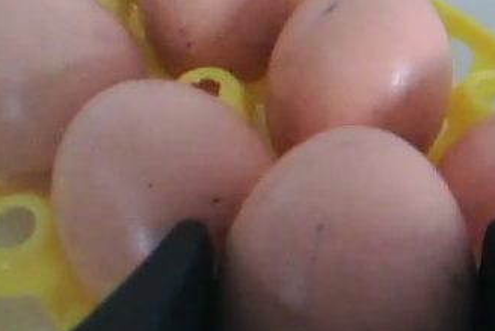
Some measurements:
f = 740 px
**Question:** What's the remaining forward stroke to the smooth tan-brown oval egg seen at (27, 47)? Give it in inches. Reply in plain English.
**Answer:** Along the tool axis, the smooth tan-brown oval egg seen at (27, 47) sits beyond the tool tip by 1.6 inches.

**Question:** You're trying to reach the smooth tan-brown oval egg seen at (27, 47). Move left or right? Reply in plain English.
**Answer:** Compared with the jaws, the smooth tan-brown oval egg seen at (27, 47) is off to the left.

**Question:** wrist cam: the smooth tan-brown oval egg seen at (27, 47) above or below the jaws' center line, how far
Give it in inches. Reply in plain English.
**Answer:** From the hand camera's perspective, the smooth tan-brown oval egg seen at (27, 47) is offset from the gripper centerline by 1.0 inches up.

